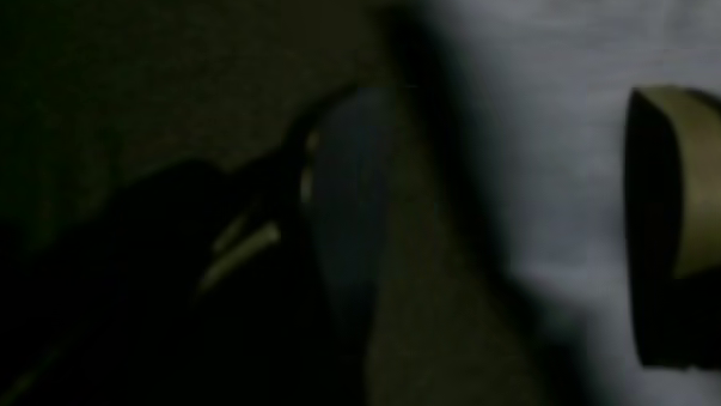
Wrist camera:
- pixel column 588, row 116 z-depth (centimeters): 21
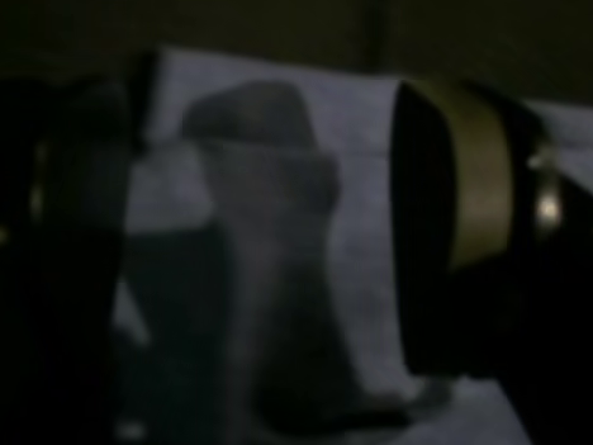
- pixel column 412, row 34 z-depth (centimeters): 18
